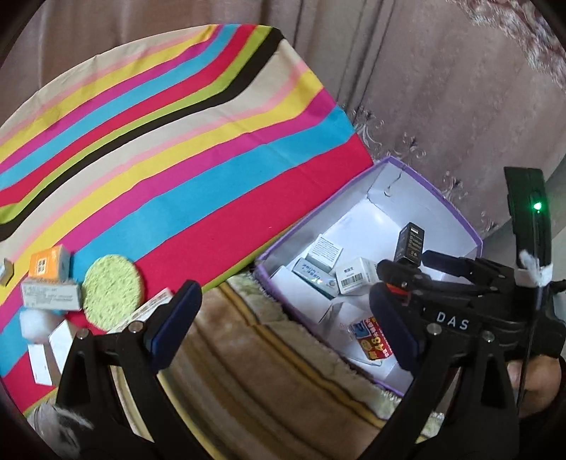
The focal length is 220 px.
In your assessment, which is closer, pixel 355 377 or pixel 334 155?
pixel 355 377

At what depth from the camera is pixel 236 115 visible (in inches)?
14.04

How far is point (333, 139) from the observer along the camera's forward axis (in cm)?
35.0

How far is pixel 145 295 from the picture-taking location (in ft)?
0.550

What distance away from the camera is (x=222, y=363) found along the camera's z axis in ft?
0.364

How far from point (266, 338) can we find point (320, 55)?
86.3 cm

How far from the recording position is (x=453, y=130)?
617mm

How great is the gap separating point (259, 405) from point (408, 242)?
1.103ft

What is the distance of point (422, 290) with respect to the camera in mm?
112

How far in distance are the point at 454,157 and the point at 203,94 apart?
0.911m

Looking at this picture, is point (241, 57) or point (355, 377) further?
point (241, 57)

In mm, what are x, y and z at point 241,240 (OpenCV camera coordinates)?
(-44, 18, 218)

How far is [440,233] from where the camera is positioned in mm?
333

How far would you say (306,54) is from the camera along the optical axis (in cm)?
55.8

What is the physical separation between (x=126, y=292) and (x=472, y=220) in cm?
114.1

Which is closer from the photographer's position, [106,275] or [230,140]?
[106,275]

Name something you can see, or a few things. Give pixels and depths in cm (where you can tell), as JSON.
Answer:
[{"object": "grey-white carton", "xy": [49, 299]}, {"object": "orange carton", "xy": [47, 265]}, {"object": "striped cloth", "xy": [177, 159], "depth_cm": 27.3}, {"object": "box", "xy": [456, 219], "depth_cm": 29.7}]

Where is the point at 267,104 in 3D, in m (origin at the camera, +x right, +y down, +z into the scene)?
(-0.036, -0.229, 0.382)
